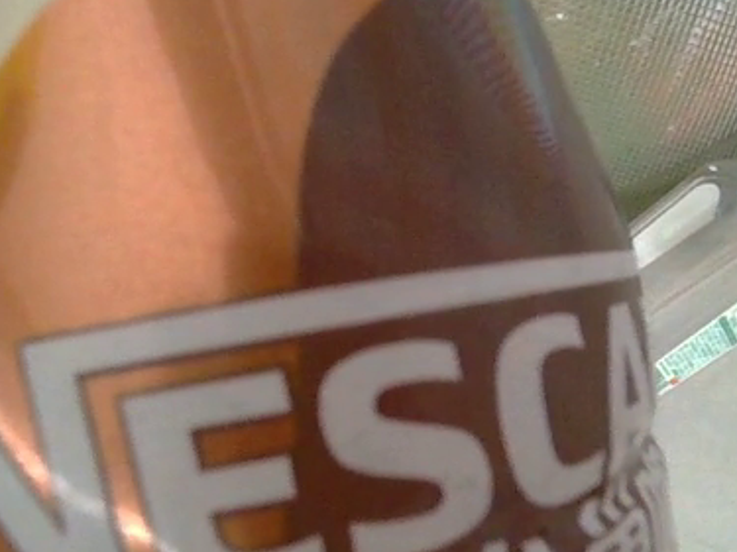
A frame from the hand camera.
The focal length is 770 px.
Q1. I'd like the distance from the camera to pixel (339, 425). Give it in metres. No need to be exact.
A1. 0.05 metres.

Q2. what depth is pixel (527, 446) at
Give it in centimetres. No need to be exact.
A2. It's 5 centimetres away.

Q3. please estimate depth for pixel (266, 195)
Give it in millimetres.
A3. Approximately 51 millimetres.

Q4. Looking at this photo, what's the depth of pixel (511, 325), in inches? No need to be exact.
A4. 2 inches or so.

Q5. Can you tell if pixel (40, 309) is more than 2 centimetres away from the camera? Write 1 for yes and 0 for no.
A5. 1

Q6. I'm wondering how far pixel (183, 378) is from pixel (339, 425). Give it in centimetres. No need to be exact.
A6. That's roughly 1 centimetre.

